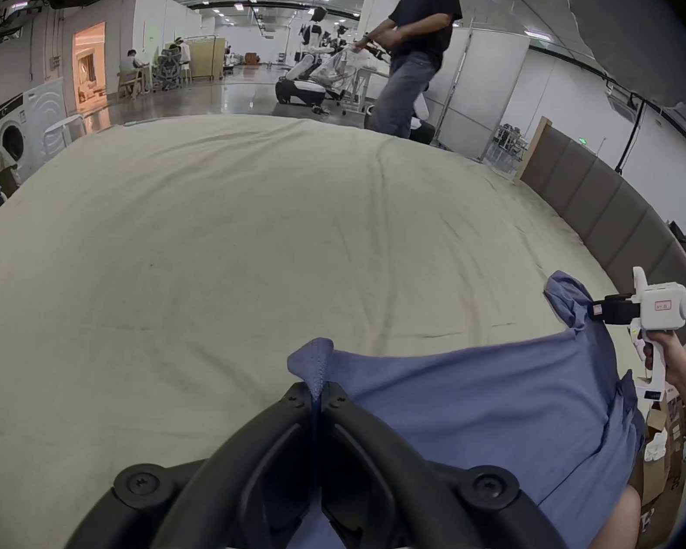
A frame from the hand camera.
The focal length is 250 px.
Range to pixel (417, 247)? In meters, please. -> 0.322
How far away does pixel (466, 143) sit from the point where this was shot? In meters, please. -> 2.527
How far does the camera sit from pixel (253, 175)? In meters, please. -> 0.360
